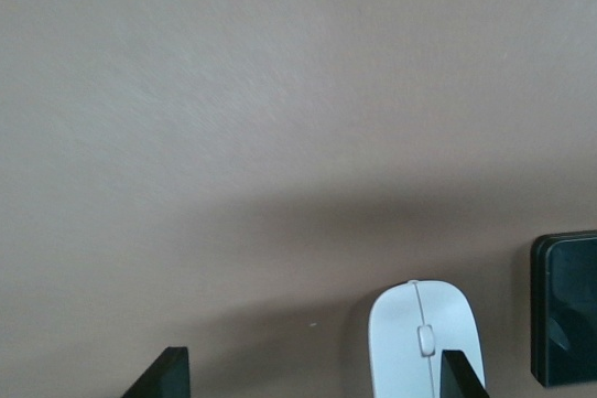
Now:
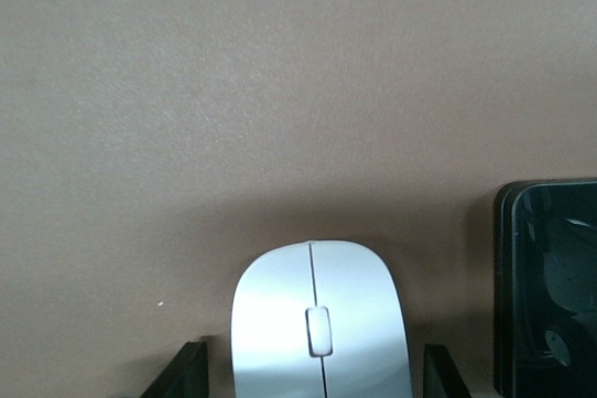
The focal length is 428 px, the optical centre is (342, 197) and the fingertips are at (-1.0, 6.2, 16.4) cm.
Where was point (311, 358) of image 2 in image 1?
[422, 358]
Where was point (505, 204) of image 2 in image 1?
[539, 253]
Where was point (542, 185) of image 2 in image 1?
[567, 241]
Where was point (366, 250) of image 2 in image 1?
[452, 287]
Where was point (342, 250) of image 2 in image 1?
[436, 287]
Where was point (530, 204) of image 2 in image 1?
[559, 255]
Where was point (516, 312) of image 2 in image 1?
[547, 322]
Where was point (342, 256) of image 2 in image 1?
[436, 291]
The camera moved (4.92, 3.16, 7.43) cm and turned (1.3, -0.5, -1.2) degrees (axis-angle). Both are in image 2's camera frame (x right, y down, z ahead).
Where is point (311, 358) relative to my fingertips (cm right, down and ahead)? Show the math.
In image 1: (422, 358)
Lens distortion: small
With the camera's turn undone = (422, 358) rotated by (-1.3, 0.5, 1.2) degrees = (423, 371)
Parallax in x = 423 - 311 = 112 px
Pixels from centre = 423 - 342 = 81 px
Depth = (focal length × move right - pixels from centre × move ahead) / parallax = (428 × 4.92 - 81 × 7.43) / 112 = (2105.76 - 601.83) / 112 = 1503.93 / 112 = 13.4 cm
Right of the camera = (x - centre x) × depth / focal length = (311 - 342) × 13.4 / 428 = -1.0 cm
Down from the camera = (y - centre y) × depth / focal length = (358 - 197) × 13.4 / 428 = 5.0 cm
Offset = (right, down, depth) - fingertips = (-1.0, 5.0, 13.4) - (-1.0, 6.2, 16.4) = (0.0, -1.2, -3.0) cm
Between the fingers? maybe
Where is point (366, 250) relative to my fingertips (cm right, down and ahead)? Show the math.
In image 1: (452, 287)
Lens distortion: small
With the camera's turn undone = (452, 287) rotated by (-1.3, 0.5, 1.2) degrees = (455, 300)
Parallax in x = 455 - 366 = 89 px
Pixels from centre = 455 - 342 = 113 px
Depth = (focal length × move right - pixels from centre × move ahead) / parallax = (428 × 4.92 - 113 × 7.43) / 89 = (2105.76 - 839.59) / 89 = 1266.17 / 89 = 14.2 cm
Right of the camera = (x - centre x) × depth / focal length = (366 - 342) × 14.2 / 428 = 0.8 cm
Down from the camera = (y - centre y) × depth / focal length = (250 - 197) × 14.2 / 428 = 1.8 cm
Offset = (right, down, depth) - fingertips = (0.8, 1.8, 14.2) - (-1.0, 6.2, 16.4) = (1.8, -4.4, -2.2) cm
Between the fingers? no
